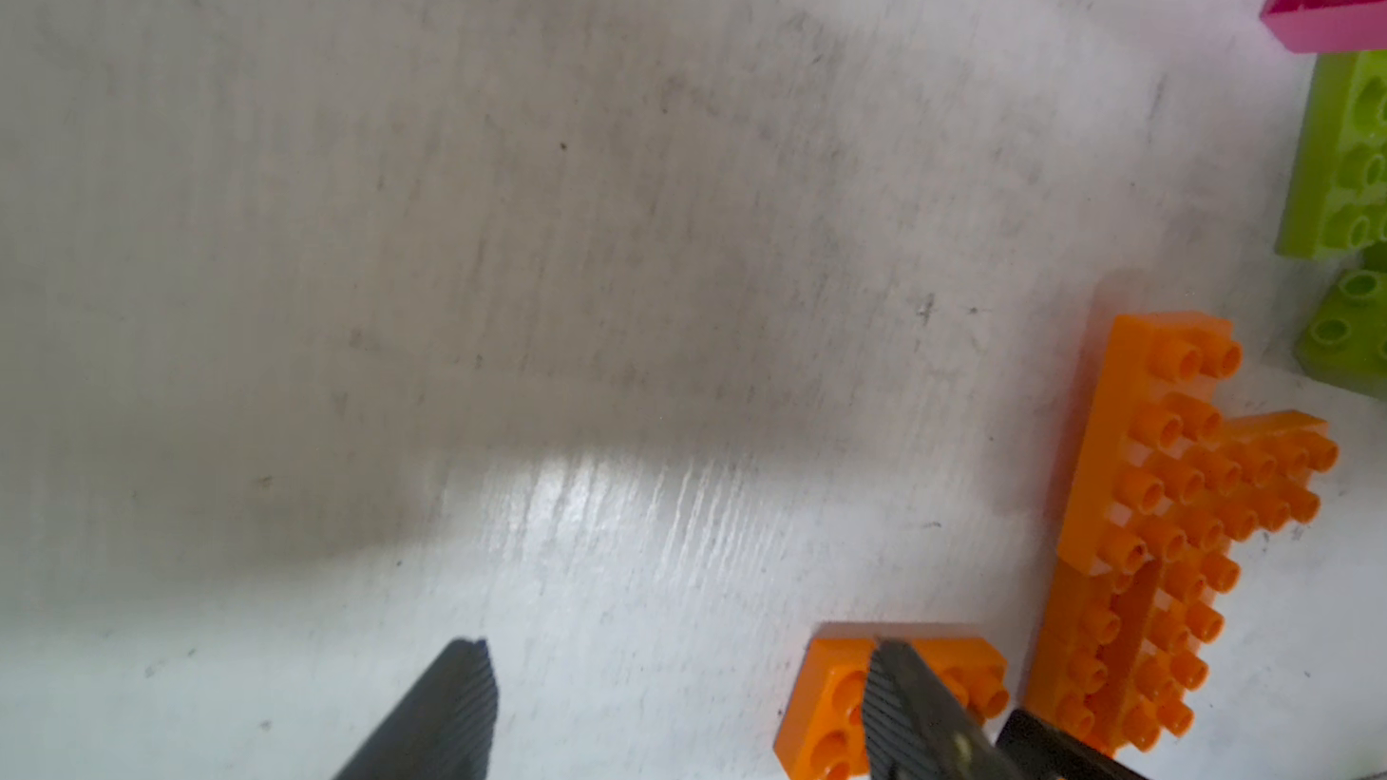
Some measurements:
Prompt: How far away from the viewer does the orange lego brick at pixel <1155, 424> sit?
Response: 6.0 inches

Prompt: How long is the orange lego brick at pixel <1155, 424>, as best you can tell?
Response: 2.5 inches

